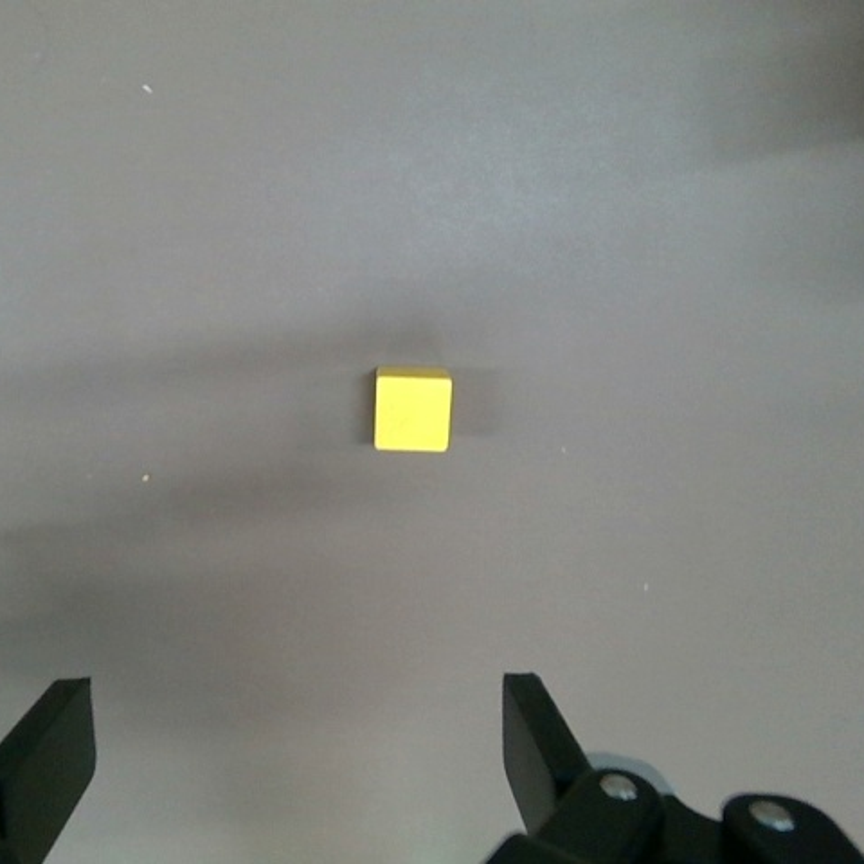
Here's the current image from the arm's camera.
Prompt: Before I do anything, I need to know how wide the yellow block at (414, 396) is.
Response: From the image, the width of the yellow block at (414, 396) is estimated at 5.1 centimeters.

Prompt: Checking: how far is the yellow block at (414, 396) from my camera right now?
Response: In this image, the depth of the yellow block at (414, 396) is roughly 46.7 centimeters.

